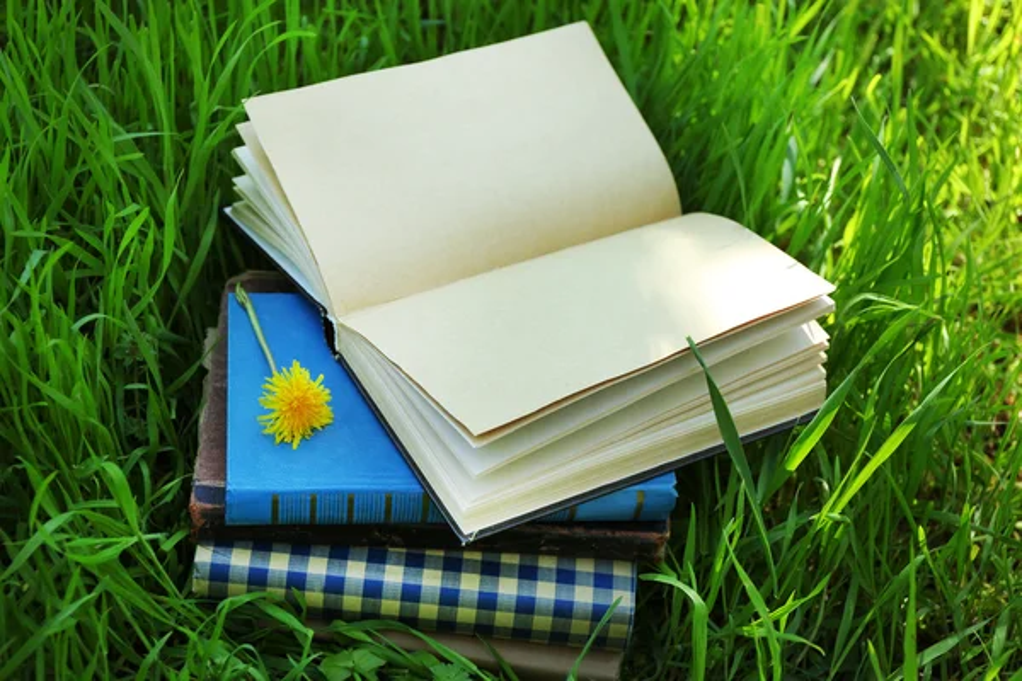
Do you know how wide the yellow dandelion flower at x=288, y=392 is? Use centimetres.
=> roughly 3 cm
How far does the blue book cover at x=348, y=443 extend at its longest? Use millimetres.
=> roughly 202 mm
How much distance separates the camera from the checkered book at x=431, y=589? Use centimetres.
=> roughly 87 cm
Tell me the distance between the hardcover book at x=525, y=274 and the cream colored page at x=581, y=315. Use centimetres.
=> roughly 5 cm
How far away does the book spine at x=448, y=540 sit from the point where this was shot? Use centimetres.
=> roughly 87 cm
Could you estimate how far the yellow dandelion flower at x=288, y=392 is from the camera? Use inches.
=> roughly 34 in
